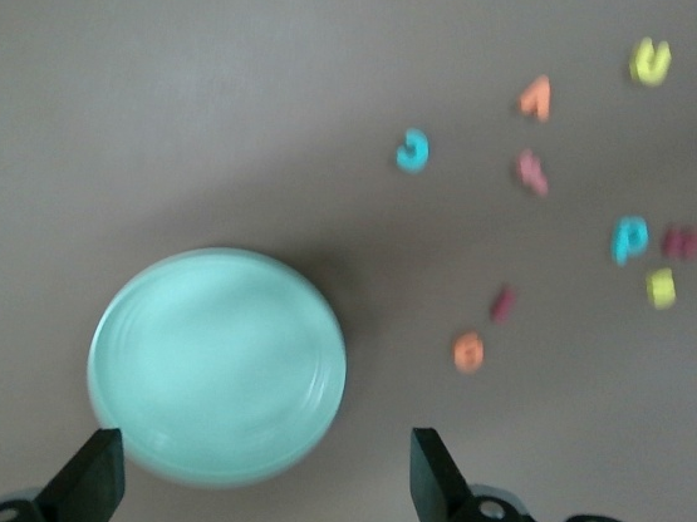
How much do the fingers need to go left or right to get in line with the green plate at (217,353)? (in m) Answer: Left: 0.056m.
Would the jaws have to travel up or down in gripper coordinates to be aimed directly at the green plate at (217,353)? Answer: Down.
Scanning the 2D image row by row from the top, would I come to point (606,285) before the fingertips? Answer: Yes.
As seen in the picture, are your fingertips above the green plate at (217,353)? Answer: No.
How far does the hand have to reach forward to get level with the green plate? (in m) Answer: 0.226m.
